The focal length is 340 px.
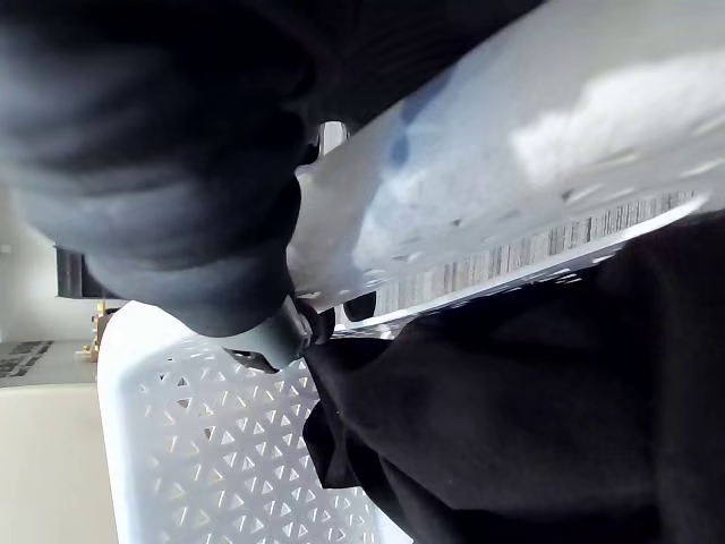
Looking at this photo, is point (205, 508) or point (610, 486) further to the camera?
point (205, 508)

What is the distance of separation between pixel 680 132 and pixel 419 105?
48 mm

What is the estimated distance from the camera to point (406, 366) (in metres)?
0.137

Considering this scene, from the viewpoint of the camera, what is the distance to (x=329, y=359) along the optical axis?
15.2cm

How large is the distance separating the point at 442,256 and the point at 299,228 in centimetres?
4.1

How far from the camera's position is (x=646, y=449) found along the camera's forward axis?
0.095 metres

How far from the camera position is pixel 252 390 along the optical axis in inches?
7.32

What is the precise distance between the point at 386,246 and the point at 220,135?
2.09 inches

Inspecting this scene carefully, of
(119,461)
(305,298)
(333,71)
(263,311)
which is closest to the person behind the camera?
(333,71)

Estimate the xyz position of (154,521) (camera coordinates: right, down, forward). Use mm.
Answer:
(-85, 101, 146)

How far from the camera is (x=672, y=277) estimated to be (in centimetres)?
10.3

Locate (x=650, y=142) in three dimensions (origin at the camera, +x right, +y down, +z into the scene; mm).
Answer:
(55, -26, 62)

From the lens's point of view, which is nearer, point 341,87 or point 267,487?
point 341,87

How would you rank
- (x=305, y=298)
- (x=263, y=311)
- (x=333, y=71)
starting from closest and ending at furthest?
(x=333, y=71) < (x=263, y=311) < (x=305, y=298)

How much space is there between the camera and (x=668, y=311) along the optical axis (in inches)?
4.02

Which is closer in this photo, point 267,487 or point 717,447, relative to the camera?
point 717,447

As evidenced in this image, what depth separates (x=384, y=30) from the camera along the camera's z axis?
57 millimetres

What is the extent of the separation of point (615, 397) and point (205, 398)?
6.59 inches

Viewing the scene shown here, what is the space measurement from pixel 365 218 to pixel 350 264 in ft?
0.051

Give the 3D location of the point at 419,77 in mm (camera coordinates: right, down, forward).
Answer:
(14, -42, 69)

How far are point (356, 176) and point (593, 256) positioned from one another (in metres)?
0.075

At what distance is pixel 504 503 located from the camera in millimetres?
107

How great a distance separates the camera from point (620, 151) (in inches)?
2.50
